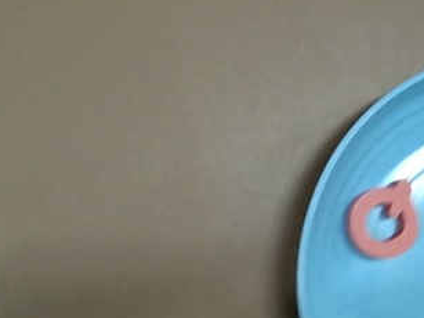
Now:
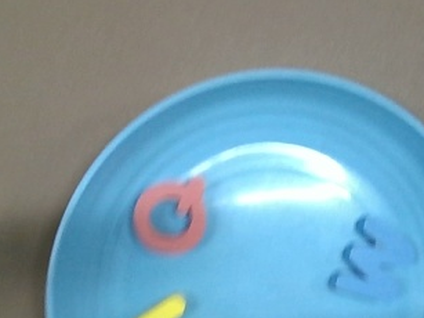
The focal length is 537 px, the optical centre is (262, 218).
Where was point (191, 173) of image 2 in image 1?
[392, 175]
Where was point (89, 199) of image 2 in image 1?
[315, 218]
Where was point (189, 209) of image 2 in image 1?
[402, 210]
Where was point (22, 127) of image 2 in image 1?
[223, 165]
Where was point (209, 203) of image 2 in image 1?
[414, 201]
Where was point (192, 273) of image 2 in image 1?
[410, 271]
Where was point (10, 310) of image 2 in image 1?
out of view
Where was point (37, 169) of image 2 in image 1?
[244, 202]
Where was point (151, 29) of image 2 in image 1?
[321, 46]
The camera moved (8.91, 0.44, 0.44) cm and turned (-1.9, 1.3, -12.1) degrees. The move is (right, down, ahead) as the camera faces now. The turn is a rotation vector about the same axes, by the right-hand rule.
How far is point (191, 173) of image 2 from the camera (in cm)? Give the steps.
Match in image 1: (392, 175)
Lens distortion: small
Without the rotation = (392, 175) rotated by (1.9, -1.3, 12.1) degrees = (388, 184)
Shift in x = 388 - 191 = 197 px
Pixels from centre = 388 - 262 = 126 px
Depth = (focal length × move right - pixels from centre × move ahead) / shift = (537 × 8.91 - 126 × 0.44) / 197 = (4784.67 - 55.44) / 197 = 4729.23 / 197 = 24.0 cm
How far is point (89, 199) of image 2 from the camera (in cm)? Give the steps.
Match in image 1: (315, 218)
Lens distortion: small
Without the rotation = (315, 218) rotated by (1.9, -1.3, 12.1) degrees = (304, 210)
Shift in x = 304 - 89 = 215 px
Pixels from centre = 304 - 262 = 42 px
Depth = (focal length × move right - pixels from centre × move ahead) / shift = (537 × 8.91 - 42 × 0.44) / 215 = (4784.67 - 18.48) / 215 = 4766.19 / 215 = 22.2 cm
